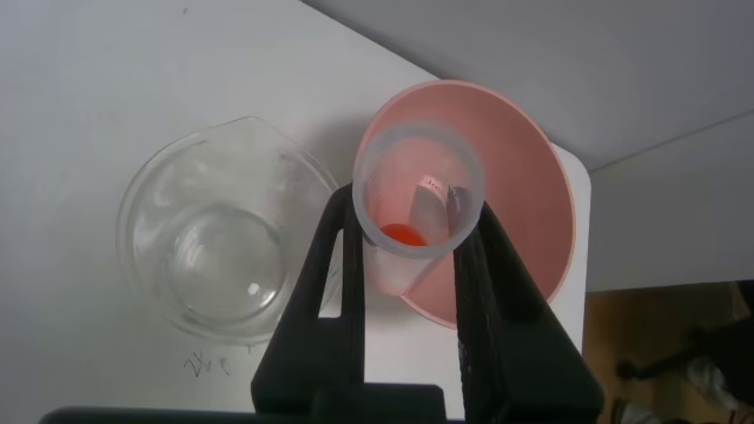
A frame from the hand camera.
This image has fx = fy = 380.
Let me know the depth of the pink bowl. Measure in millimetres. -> 266 mm.
